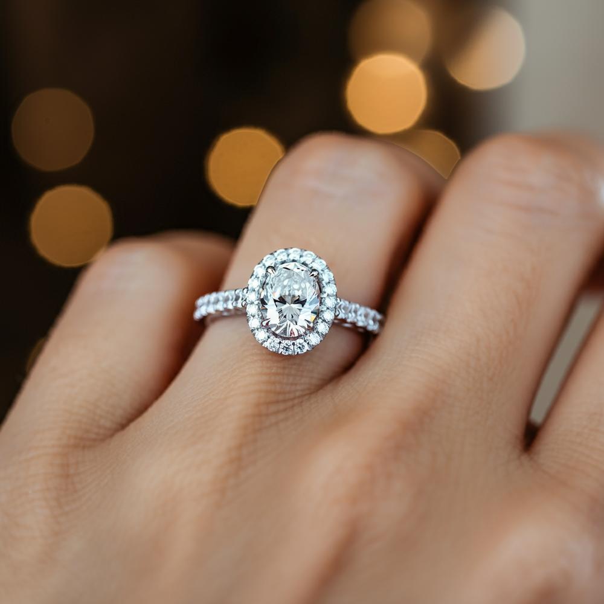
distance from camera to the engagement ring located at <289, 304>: 4 inches
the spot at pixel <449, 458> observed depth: 4 inches
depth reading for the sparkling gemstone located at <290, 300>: 4 inches
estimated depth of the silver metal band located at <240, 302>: 4 inches
